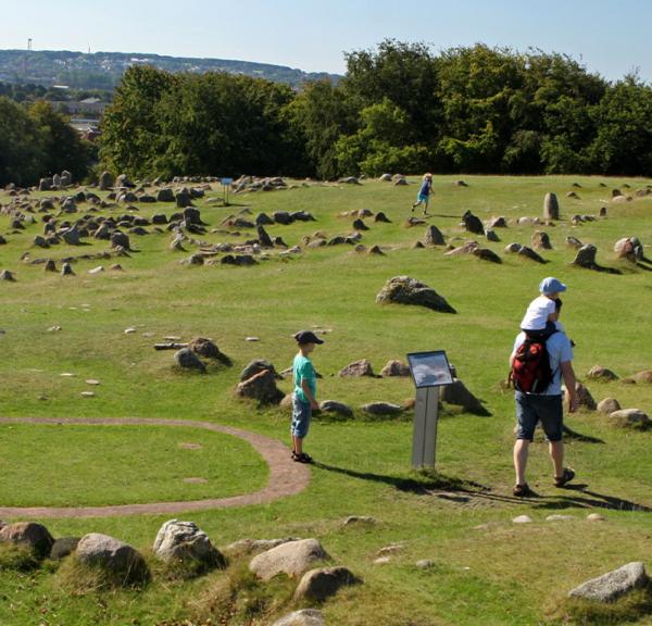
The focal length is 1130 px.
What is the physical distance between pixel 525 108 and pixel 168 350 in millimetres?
56798

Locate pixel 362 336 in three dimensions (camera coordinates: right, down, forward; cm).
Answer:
(87, 56, 2708)

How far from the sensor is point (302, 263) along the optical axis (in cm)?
3984

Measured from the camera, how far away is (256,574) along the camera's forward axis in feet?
35.4

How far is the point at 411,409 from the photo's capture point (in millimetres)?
20844

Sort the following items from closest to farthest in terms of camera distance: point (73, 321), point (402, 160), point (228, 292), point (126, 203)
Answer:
1. point (73, 321)
2. point (228, 292)
3. point (126, 203)
4. point (402, 160)

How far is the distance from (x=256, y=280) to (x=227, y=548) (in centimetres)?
2550

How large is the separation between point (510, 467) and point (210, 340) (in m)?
8.88

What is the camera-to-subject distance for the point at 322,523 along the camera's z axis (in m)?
14.3

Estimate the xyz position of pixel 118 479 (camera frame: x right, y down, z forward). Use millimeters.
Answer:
(-3003, 2420, 16438)

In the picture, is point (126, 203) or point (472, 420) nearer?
point (472, 420)

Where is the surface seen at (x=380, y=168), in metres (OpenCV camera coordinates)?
(3.78, -9.91, 77.94)

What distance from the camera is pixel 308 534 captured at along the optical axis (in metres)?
13.7

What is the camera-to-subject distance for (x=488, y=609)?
10195 millimetres

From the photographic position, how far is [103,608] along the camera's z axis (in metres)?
10.8

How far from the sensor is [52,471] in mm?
16734

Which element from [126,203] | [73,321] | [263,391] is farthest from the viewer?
[126,203]

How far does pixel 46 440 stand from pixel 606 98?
6151 centimetres

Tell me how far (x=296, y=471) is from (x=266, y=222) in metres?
34.2

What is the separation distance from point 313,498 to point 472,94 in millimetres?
67271

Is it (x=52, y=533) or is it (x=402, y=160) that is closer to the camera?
(x=52, y=533)

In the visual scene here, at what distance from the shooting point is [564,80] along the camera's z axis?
76.7m

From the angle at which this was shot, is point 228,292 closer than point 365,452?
No
